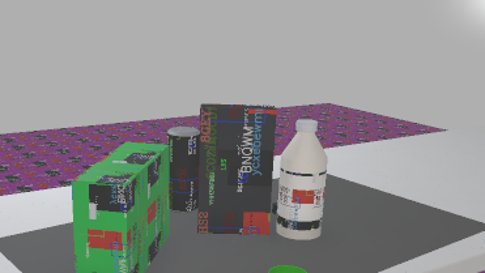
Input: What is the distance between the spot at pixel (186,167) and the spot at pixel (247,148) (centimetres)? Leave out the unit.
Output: 13.3
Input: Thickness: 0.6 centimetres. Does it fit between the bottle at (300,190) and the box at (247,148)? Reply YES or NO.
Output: YES
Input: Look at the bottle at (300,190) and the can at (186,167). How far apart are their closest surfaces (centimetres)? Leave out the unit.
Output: 14.1
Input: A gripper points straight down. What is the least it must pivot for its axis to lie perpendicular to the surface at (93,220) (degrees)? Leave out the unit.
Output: 90
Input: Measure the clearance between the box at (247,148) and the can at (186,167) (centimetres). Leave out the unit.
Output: 5.1
